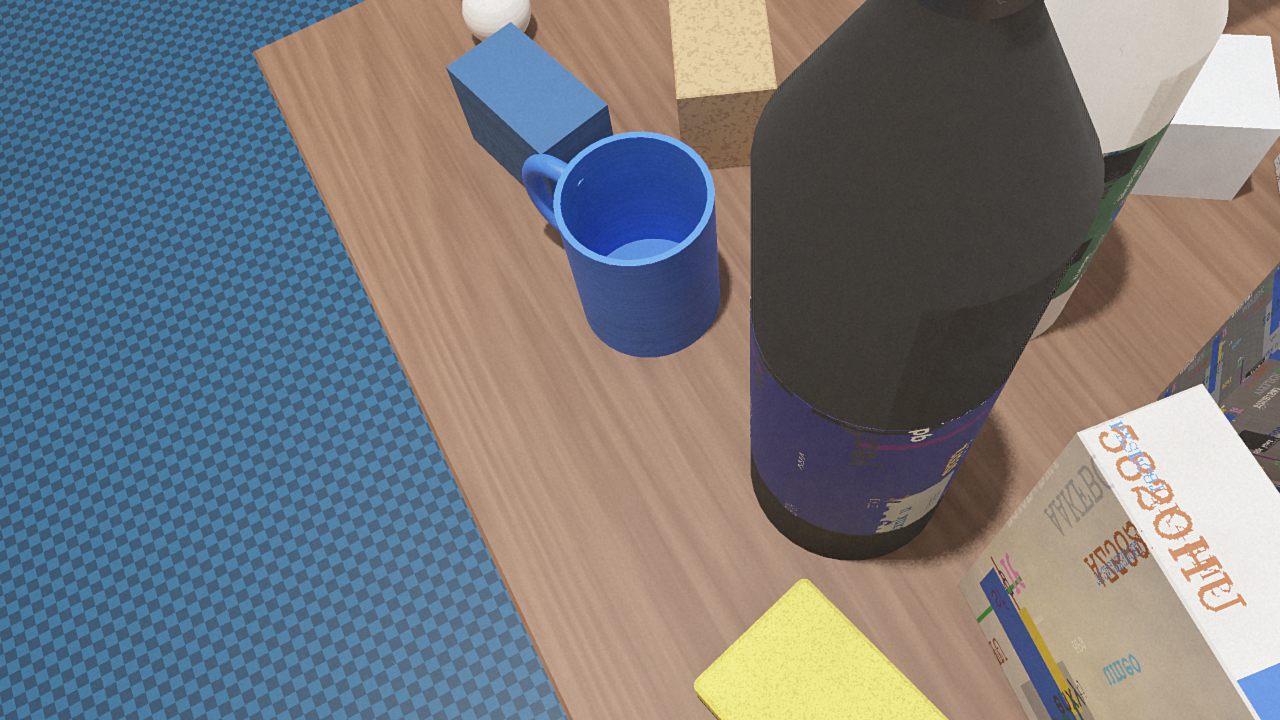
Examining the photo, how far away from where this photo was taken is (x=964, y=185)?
0.218m

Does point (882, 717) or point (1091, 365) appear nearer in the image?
point (882, 717)

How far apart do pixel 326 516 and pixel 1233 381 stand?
3.379 ft

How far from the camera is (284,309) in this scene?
132.9cm

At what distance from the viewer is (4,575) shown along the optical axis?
1.202 m

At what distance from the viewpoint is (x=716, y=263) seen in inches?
18.60

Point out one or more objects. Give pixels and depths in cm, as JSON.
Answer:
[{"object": "box", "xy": [721, 75], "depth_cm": 49.6}, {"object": "mug", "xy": [635, 221], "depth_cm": 50.9}]

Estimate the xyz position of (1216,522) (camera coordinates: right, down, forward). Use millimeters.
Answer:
(151, 43, 262)

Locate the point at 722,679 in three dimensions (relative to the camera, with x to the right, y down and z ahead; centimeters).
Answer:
(3.3, 12.9, 40.3)

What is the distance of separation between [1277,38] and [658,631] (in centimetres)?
46.2

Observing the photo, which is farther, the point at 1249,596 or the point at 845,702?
the point at 845,702

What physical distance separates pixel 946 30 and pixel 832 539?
0.865 feet

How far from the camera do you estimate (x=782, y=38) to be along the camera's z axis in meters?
0.581

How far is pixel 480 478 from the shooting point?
1.573ft

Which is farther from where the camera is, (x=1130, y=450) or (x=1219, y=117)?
(x=1219, y=117)

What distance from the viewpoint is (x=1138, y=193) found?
0.512m

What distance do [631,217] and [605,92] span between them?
10.9 cm

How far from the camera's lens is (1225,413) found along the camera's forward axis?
38.6cm
